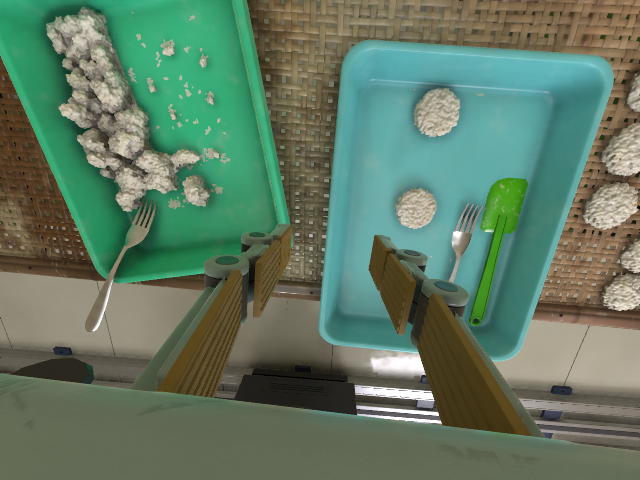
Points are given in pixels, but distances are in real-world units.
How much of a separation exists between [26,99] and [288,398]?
82.5cm

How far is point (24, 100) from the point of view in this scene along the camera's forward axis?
0.275m

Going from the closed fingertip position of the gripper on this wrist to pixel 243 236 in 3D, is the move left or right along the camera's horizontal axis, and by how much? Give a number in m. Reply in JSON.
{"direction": "left", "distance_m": 0.059}

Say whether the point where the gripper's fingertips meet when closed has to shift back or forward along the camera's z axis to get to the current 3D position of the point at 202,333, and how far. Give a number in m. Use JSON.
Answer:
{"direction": "back", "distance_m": 0.124}

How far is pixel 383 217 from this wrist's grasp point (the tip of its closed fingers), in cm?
17.6

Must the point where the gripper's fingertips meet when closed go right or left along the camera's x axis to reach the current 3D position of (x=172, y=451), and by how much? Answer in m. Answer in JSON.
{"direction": "left", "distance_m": 0.022}

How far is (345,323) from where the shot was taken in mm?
384

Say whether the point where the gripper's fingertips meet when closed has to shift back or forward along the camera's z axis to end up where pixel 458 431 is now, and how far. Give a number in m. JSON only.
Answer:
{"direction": "back", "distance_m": 0.170}

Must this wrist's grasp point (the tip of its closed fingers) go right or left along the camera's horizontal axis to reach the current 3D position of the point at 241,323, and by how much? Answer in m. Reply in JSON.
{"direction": "left", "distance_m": 0.049}

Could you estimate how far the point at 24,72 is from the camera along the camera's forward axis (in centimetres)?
27.4

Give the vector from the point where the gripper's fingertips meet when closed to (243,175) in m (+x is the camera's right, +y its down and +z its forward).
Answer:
(-0.110, -0.098, 0.141)

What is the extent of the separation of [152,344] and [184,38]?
3.227ft

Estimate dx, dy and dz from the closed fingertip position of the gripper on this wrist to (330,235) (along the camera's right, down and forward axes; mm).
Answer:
(4, -19, 121)

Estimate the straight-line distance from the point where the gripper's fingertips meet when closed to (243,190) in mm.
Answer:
201

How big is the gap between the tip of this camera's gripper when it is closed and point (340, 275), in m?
0.182

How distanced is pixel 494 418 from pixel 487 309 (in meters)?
0.383

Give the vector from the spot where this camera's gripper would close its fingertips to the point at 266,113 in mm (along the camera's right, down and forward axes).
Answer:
(-65, -147, 73)

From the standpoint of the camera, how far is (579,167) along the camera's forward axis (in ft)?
0.933

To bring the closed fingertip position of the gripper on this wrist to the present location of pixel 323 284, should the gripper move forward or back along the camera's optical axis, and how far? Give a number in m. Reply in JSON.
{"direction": "forward", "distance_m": 0.139}

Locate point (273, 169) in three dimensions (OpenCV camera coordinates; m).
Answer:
(-0.051, -0.077, 0.282)
